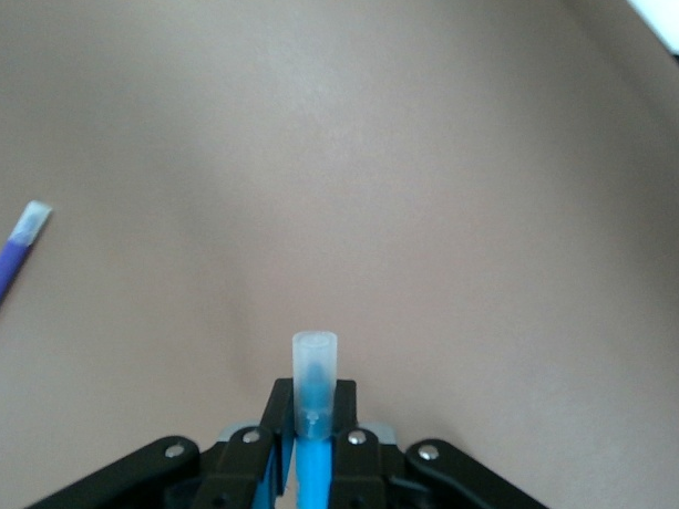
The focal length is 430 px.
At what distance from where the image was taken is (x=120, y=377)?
353 millimetres

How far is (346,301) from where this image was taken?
13.34 inches

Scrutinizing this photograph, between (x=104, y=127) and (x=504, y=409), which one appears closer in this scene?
(x=504, y=409)

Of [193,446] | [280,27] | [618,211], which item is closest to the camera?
[193,446]

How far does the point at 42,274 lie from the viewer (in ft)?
1.188

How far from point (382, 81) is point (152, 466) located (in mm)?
315

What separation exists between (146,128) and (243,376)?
0.220 meters

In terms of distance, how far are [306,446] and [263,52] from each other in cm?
31.5

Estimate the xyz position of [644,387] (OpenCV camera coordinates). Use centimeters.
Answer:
(23.0, 10.1, 31.7)

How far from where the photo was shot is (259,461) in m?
0.109

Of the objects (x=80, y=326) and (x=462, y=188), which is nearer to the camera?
(x=462, y=188)

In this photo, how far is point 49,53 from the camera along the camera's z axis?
36.8 cm

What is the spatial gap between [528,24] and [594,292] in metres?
0.216

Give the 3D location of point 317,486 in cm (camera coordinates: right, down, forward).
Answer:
(-0.7, 7.8, 14.3)

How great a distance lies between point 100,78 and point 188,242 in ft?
0.533

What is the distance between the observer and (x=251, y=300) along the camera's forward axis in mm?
346

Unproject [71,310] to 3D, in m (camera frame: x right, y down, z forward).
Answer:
(-0.224, 0.047, 0.359)

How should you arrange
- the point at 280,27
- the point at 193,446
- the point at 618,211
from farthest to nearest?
the point at 280,27 → the point at 618,211 → the point at 193,446

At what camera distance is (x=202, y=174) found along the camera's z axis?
353 millimetres

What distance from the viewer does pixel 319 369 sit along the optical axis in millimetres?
141

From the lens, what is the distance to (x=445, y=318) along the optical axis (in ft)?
1.088

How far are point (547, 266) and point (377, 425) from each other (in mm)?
181

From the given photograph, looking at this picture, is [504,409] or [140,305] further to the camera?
[140,305]
